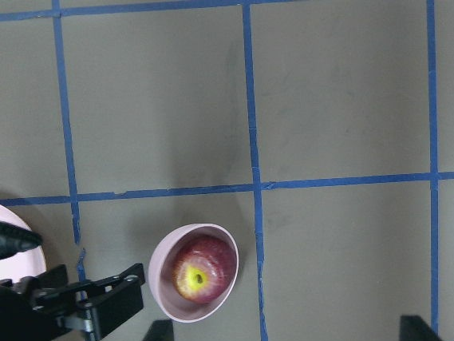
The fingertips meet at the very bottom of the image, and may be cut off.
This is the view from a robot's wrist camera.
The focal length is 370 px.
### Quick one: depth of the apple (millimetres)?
The apple sits about 467 millimetres away.

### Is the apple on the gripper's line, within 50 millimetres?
no

